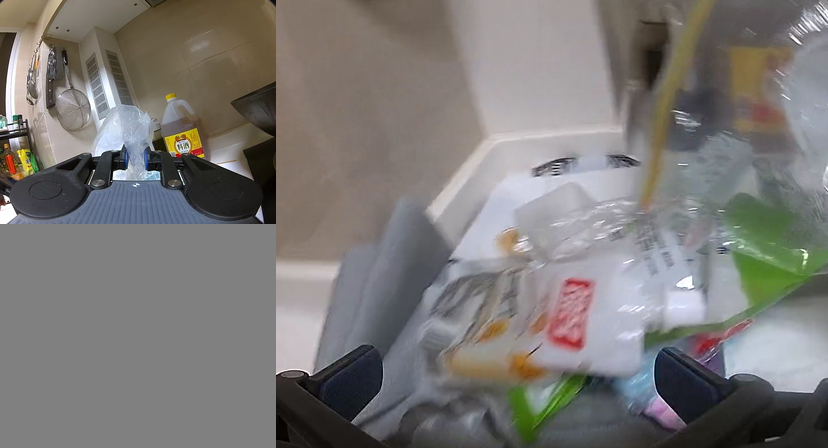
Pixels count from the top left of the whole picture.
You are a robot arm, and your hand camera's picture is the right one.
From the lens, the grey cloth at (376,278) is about 260 mm away.
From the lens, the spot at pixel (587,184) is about 413 mm away.
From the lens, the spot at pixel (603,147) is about 436 mm away.
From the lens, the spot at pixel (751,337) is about 229 mm away.
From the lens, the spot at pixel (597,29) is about 374 mm away.
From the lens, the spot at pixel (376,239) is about 282 mm away.
